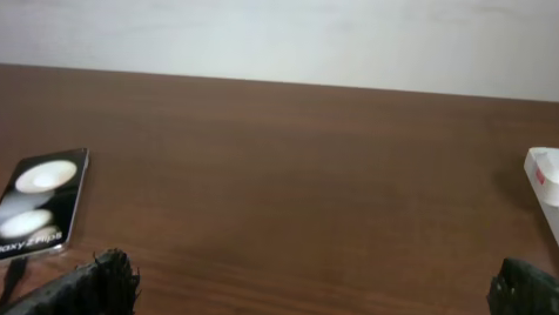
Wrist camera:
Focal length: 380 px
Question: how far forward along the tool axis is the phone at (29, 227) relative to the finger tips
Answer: 19.7 cm from the fingertips.

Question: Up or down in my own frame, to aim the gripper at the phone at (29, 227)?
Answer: It's down.

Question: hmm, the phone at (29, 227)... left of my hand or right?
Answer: Hmm, left.

